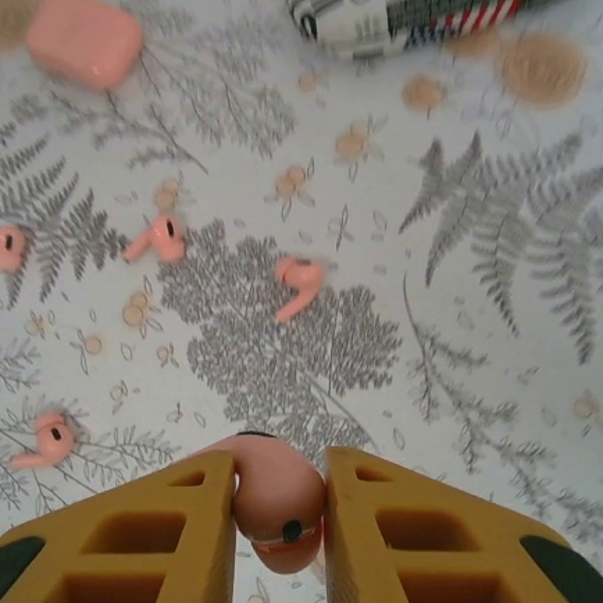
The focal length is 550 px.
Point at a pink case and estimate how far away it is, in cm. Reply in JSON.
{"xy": [82, 39], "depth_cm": 28.0}
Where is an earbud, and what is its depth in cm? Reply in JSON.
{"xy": [54, 435], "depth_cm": 25.0}
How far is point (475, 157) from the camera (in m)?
0.258
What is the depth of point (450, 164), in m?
0.259
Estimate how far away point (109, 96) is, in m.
0.294
